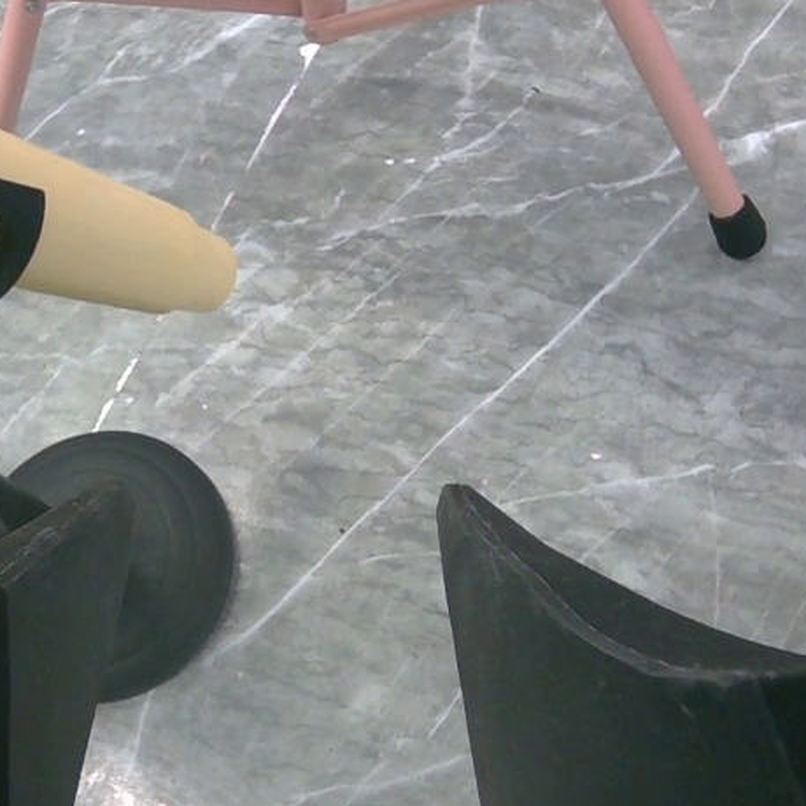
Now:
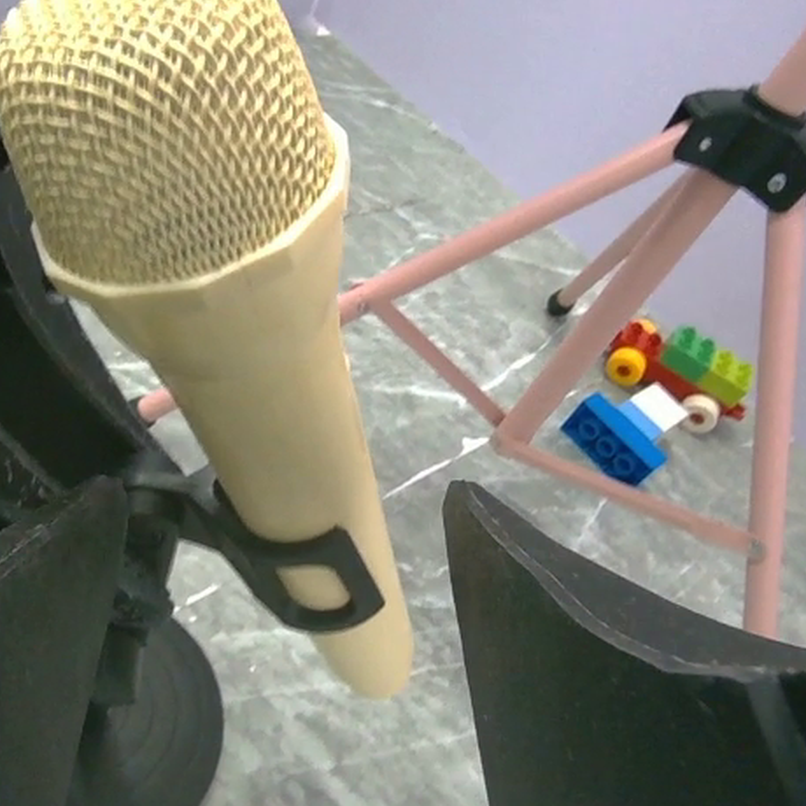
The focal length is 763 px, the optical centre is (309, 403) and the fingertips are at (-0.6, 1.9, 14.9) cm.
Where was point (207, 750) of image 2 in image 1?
[207, 515]
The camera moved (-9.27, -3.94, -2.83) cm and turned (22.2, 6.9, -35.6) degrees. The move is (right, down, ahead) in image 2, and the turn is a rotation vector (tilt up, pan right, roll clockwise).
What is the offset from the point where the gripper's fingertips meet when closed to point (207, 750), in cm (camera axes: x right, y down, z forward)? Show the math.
In image 1: (207, 515)
Lens distortion: small
Corrected for the turn = (207, 515) rotated by (-22.2, -6.9, 35.6) degrees = (-55, 710)
Disparity in x = -55 − 207 = -262 px
Pixels from centre = -55 − 309 = -364 px
Depth = (focal length × move right − pixels from centre × move ahead) / disparity = (763 × (-9.27) − (-364) × (-2.83)) / (-262) = (-7073.01 − 1030.12) / (-262) = -8103.13 / (-262) = 30.9 cm
Right of the camera ≈ -4.2 cm
Down from the camera ≈ 14.2 cm
Offset = (right, down, depth) − fingertips = (-4.2, 14.2, 30.9) − (-0.6, 1.9, 14.9) = (-3.6, 12.3, 16.0) cm
If I closed now, would that point be between the fingertips? no
